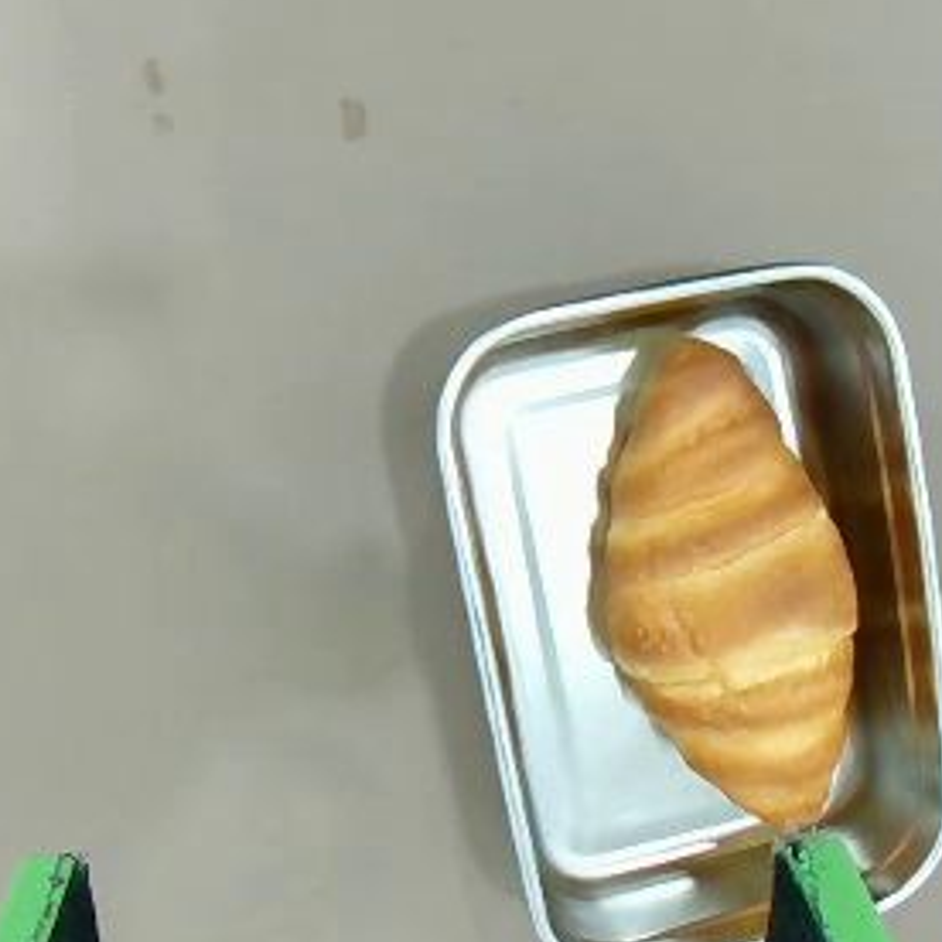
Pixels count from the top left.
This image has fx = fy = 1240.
(1) If the rectangular stainless-steel tin at column 646, row 875 were slid to the bread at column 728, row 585, which way would it move in the image, down or up?
Solution: up
(2) Is the bread thinner than 6 centimetres across? Yes or no?
Solution: no
(3) Say right or left: which way should the bread move to be centred horizontally in this photo?
Solution: left
